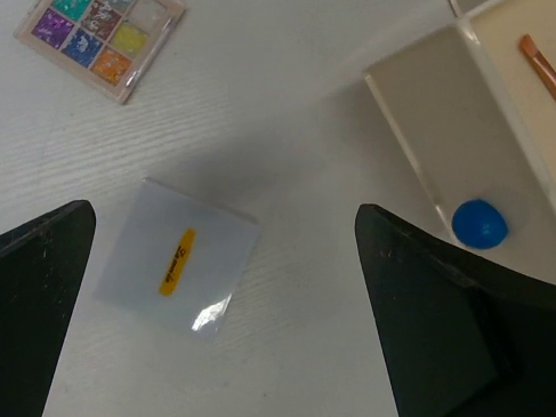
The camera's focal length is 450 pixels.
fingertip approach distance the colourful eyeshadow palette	14.6 centimetres
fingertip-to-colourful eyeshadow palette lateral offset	7.6 centimetres left
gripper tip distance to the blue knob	9.5 centimetres
